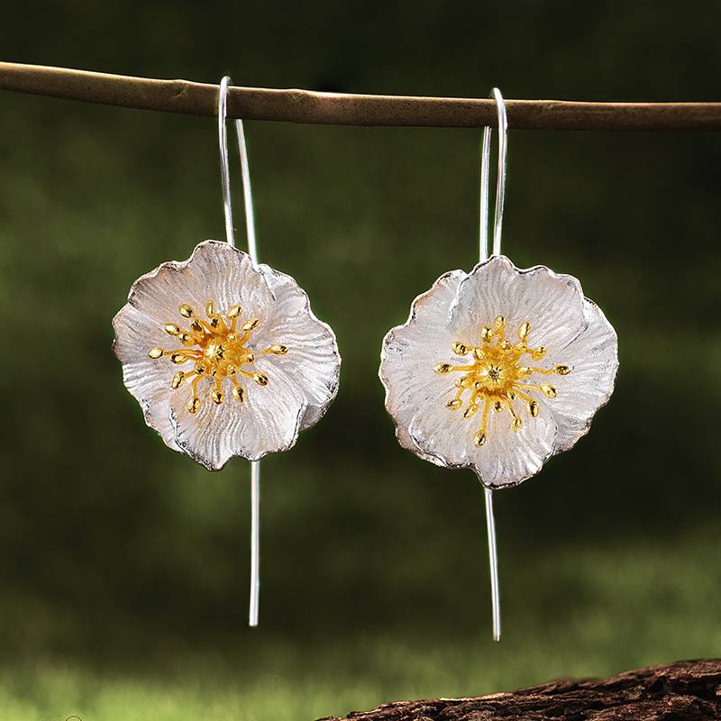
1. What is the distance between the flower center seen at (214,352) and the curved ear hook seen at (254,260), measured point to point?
0.8 centimeters.
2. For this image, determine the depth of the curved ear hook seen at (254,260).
13.1 centimeters.
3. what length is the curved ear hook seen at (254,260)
4.4 centimeters.
